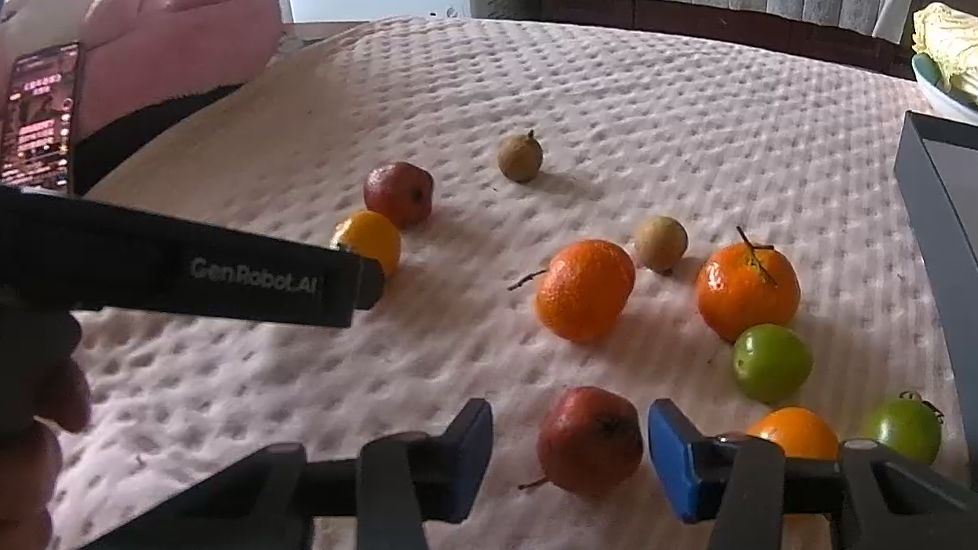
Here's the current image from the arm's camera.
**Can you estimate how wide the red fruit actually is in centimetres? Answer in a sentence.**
I'd estimate 3.1 cm.

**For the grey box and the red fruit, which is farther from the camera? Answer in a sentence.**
The more distant is the grey box.

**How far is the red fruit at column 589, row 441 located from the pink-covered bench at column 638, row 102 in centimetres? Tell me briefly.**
Estimated: 29.4 cm.

